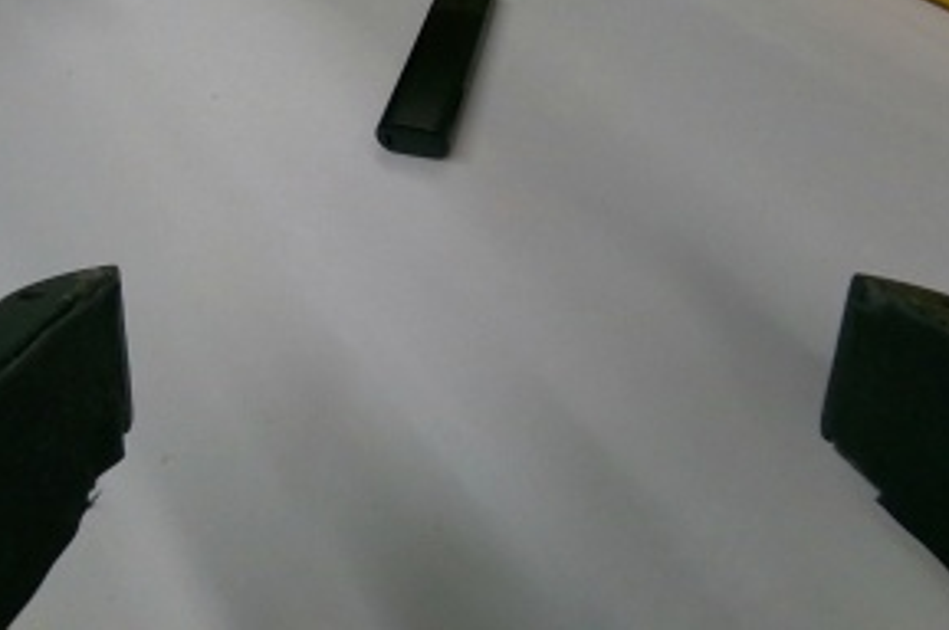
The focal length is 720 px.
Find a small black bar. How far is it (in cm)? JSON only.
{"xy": [415, 129], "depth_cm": 17.3}
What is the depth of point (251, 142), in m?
0.188
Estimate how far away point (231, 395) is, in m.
0.149
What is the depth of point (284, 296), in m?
0.161
